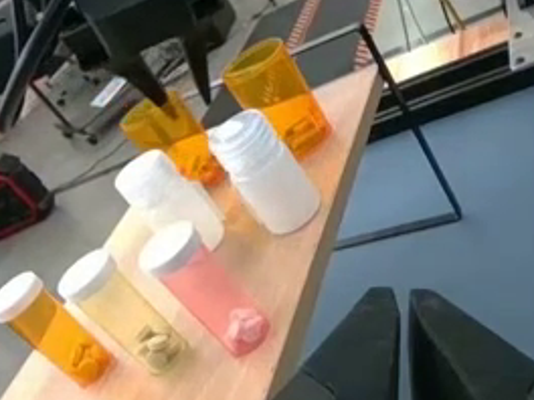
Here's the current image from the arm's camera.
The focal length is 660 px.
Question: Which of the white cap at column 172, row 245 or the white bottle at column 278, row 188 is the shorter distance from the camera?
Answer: The white cap.

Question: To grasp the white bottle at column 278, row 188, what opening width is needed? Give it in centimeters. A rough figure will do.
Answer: 3 centimeters.

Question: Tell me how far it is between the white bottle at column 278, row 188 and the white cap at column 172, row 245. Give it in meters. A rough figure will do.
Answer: 0.08 meters.

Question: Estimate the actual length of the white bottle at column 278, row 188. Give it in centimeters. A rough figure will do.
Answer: 7 centimeters.

